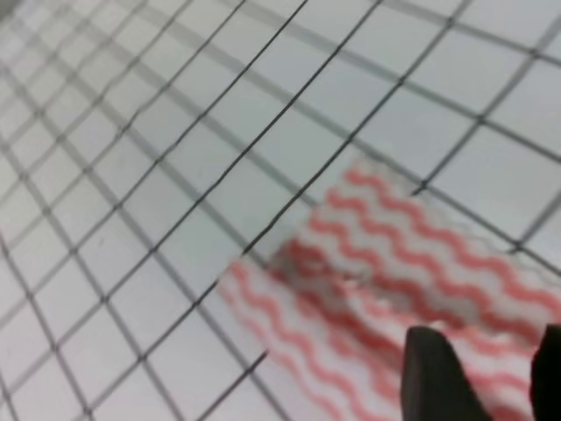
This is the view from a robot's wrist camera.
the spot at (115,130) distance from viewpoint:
35 centimetres.
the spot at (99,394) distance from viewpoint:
28 centimetres.
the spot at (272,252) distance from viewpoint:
26 centimetres.
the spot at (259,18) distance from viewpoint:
33 centimetres.
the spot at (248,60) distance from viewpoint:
32 centimetres.
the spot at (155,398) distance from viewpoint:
26 centimetres.
